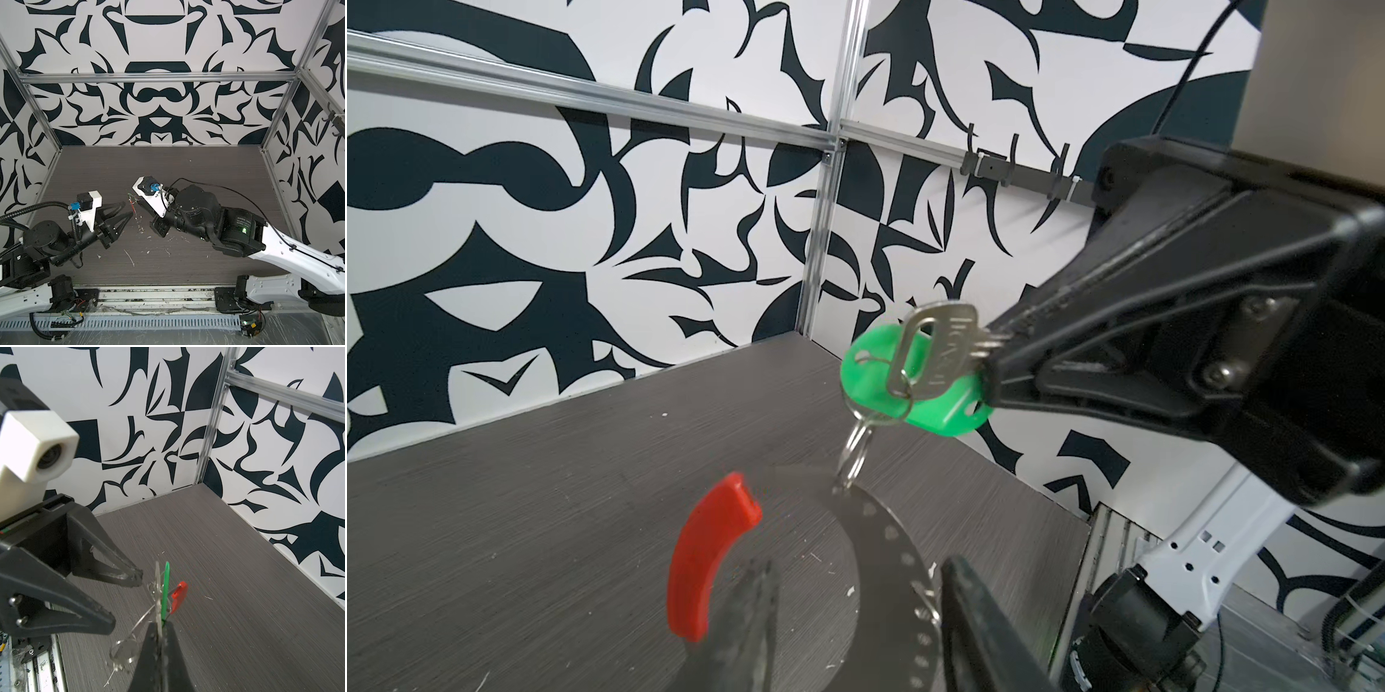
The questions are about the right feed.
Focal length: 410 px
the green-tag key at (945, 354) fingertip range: 5 cm
